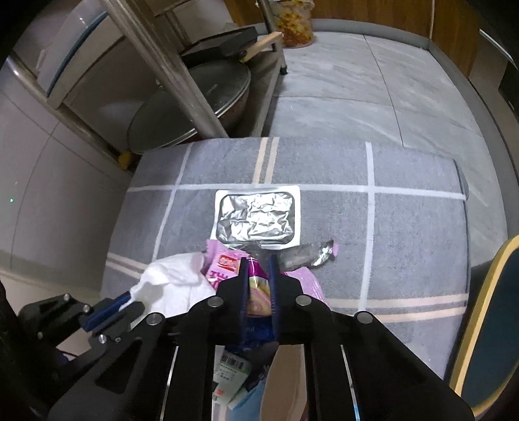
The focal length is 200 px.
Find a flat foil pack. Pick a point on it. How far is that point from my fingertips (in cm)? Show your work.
Where the fingertips would meet: pixel (262, 269), depth ≈ 12.9 cm
Flat foil pack: pixel (256, 218), depth ≈ 20.7 cm
Ahead = object depth − fingertip depth = 20.7 − 12.9 = 7.8 cm
Right of the fingertips ≈ -0.5 cm
Down from the fingertips ≈ -3.2 cm
Distance = √(ahead² + right² + down²) = √(7.8² + (-0.5)² + (-3.2)²) = 8.4 cm
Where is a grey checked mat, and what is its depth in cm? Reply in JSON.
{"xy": [405, 242], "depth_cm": 16.1}
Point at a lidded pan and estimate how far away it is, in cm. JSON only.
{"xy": [222, 89], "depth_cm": 32.9}
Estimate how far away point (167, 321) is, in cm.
6.4
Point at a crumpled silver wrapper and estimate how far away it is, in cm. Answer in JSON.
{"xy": [308, 256], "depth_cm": 18.1}
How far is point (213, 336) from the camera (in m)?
0.06
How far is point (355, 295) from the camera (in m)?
0.16
